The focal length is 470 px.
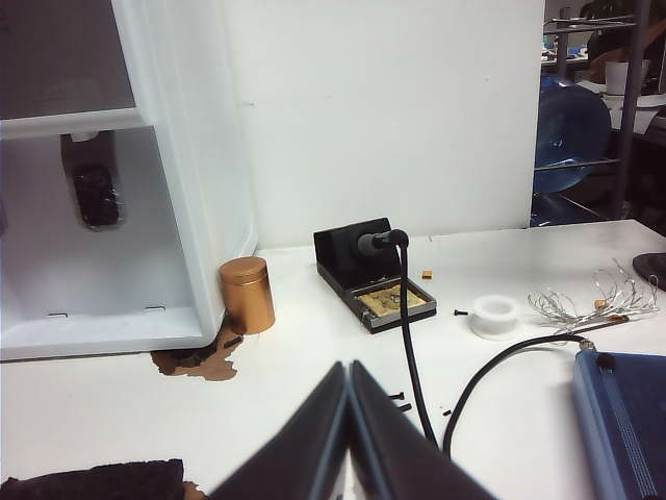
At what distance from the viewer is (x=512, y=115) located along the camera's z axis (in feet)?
2.03

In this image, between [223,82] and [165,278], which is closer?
[165,278]

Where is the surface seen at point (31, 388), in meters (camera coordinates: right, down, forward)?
(-0.270, 0.122, 0.417)

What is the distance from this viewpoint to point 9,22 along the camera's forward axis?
0.32m

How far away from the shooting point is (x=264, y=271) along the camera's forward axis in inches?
18.08

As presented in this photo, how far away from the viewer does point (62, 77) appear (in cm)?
33.5

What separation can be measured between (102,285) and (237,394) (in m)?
0.19

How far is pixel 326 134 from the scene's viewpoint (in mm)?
619

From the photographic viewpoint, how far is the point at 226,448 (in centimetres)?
33.8

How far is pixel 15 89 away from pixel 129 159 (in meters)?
0.09

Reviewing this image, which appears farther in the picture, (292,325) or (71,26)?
(292,325)

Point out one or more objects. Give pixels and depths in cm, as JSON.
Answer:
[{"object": "sponge", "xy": [94, 481], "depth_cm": 27.7}]

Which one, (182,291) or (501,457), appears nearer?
(501,457)

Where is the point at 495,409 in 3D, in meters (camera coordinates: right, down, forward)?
(0.117, 0.120, 0.355)

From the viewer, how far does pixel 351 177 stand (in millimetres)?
642

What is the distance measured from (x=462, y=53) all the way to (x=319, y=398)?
1.929 feet

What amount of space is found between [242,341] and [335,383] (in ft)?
1.25

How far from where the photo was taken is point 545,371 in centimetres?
39.0
